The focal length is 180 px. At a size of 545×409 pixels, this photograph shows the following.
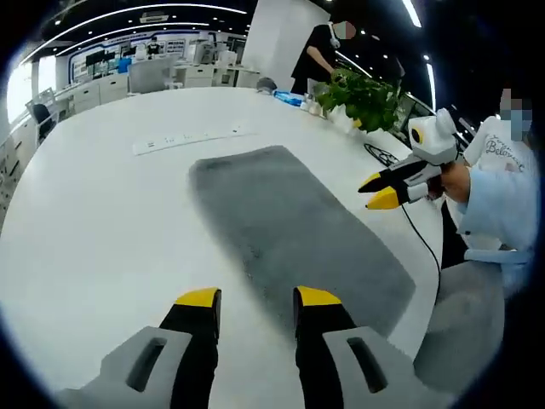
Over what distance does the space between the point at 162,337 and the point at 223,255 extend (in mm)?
144

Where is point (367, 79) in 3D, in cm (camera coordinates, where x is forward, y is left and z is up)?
(49.6, -39.1, 50.4)

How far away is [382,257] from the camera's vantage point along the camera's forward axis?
0.789 feet

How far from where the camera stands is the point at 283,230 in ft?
0.777

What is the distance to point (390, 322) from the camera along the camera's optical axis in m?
0.167

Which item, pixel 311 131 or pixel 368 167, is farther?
pixel 311 131

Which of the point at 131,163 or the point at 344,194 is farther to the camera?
the point at 344,194

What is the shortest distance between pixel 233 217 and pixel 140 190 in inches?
5.99

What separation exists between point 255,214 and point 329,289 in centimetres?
13.5

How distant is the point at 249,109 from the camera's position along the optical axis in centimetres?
57.2

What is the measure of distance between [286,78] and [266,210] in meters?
3.098

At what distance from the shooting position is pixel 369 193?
0.371 meters

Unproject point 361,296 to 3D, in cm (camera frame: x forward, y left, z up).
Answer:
(18.4, -11.7, -11.1)

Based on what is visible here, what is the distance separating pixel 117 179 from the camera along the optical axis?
0.221 metres

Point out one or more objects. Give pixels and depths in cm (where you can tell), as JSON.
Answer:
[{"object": "white table", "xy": [94, 221]}, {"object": "power strip inset", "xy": [192, 137], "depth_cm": 35.3}, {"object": "potted plant", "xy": [364, 95], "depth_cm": 52.0}, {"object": "black cable", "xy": [388, 159]}, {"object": "person", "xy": [319, 47]}, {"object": "grey towel", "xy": [285, 223], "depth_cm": 24.5}]

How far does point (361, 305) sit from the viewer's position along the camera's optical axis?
17.6 cm

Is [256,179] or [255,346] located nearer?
[255,346]

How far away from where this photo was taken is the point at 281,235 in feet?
0.757
